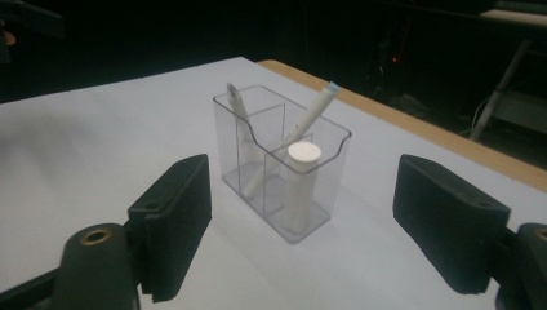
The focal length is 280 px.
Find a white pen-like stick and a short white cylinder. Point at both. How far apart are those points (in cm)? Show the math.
White pen-like stick: pixel (325, 97), depth ≈ 23.7 cm
Short white cylinder: pixel (305, 151), depth ≈ 22.6 cm
Offset across the image ≈ 4.9 cm
Depth offset = 23.7 - 22.6 = 1.1 cm
Total distance = √(offset across the image² + depth offset²) = √(4.9² + 1.1²) = 5.0 cm
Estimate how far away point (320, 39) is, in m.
1.80
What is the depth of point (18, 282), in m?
0.22
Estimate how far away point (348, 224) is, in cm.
28.6
